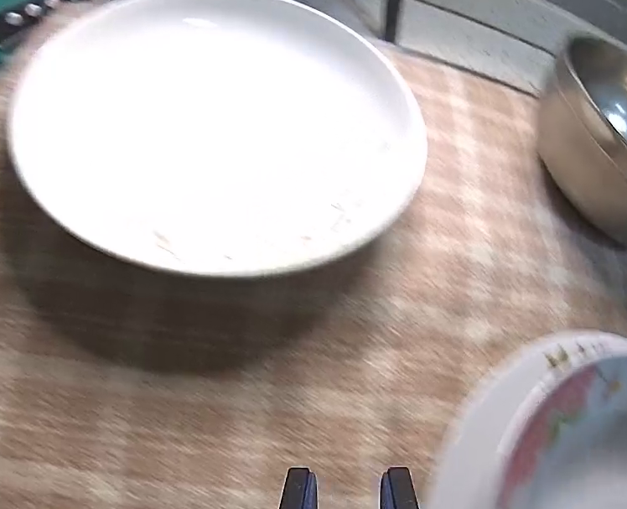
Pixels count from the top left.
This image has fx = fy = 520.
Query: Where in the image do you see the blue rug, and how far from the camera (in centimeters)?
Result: not in this picture
Query: Give a pixel on a checked cloth, and its distance along the optical axis in centimeters.
Result: (106,397), 16.8 cm
Query: The spot at (244,437) nearer to the lens than the large white plate at pixel (215,127)?
Result: yes
